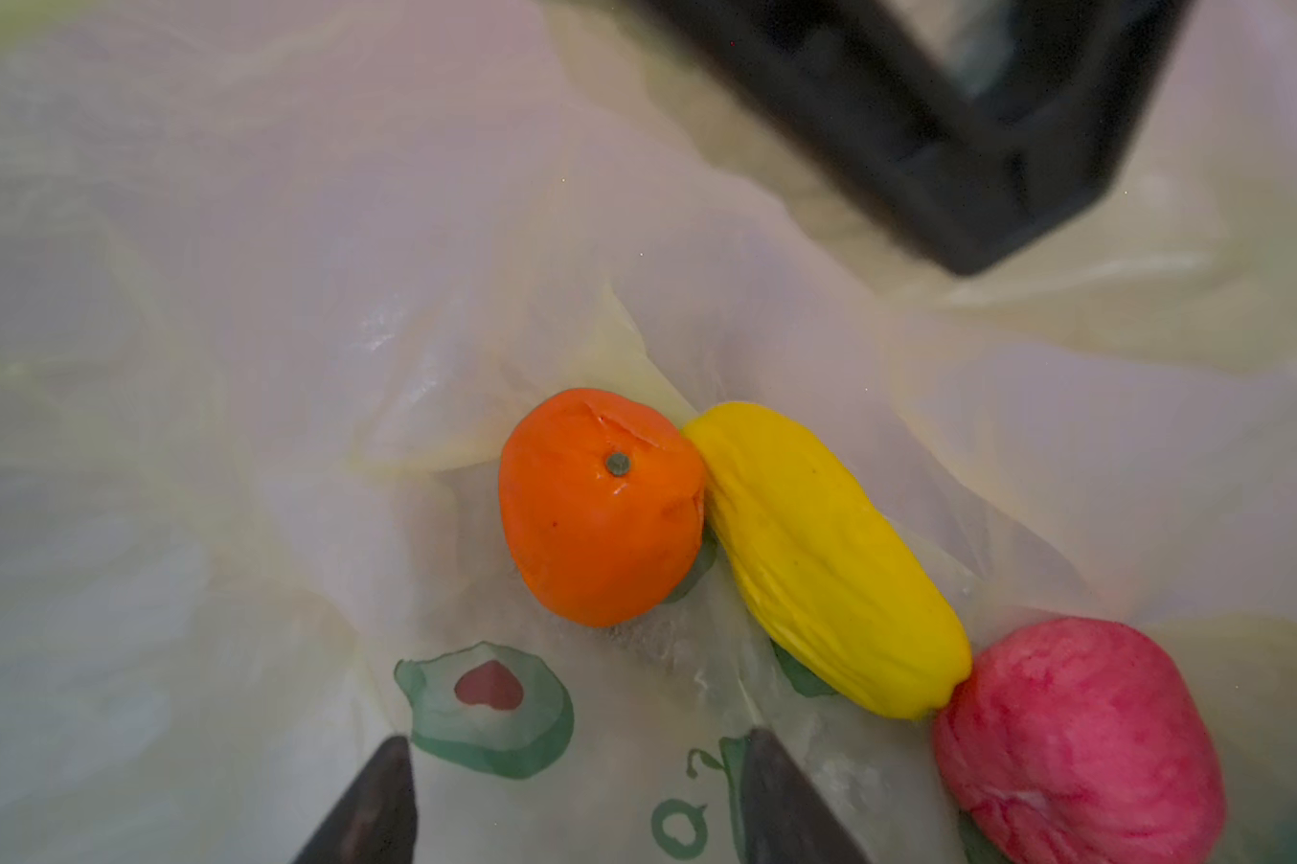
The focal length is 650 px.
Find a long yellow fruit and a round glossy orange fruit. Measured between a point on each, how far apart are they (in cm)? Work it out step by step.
Long yellow fruit: pixel (828, 556), depth ~ 21.1 cm
Round glossy orange fruit: pixel (600, 506), depth ~ 20.0 cm
Gap across the image ~ 7.7 cm
Depth gap = 21.1 - 20.0 = 1.1 cm
Straight-line distance = sqrt(gap across the image**2 + depth gap**2) = sqrt(7.7**2 + 1.1**2) = 7.8 cm
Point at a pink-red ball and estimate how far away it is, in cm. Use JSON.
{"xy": [1077, 760], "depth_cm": 17.0}
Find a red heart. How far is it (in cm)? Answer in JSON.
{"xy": [489, 683], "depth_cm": 22.2}
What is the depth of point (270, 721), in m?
0.208
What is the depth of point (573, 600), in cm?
21.2
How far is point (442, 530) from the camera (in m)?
0.254
